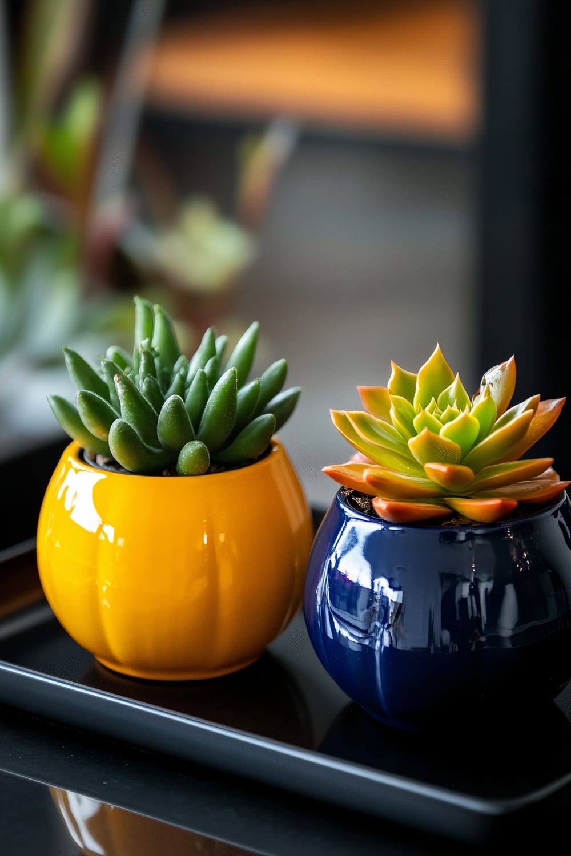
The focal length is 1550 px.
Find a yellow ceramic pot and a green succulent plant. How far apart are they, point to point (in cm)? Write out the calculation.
Yellow ceramic pot: at (175, 562), depth: about 55.1 cm
Green succulent plant: at (175, 400), depth: about 53.6 cm
Gap in the image plane: about 5.7 cm
Depth gap = 55.1 - 53.6 = 1.5 cm
Distance = sqrt(gap in the image plane^2 + depth gap^2) = sqrt(5.7^2 + 1.5^2) = 5.9 cm
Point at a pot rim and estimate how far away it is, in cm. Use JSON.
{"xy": [194, 479], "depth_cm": 55.3}
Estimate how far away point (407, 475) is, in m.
0.523
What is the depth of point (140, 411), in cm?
54.6
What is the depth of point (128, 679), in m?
0.568
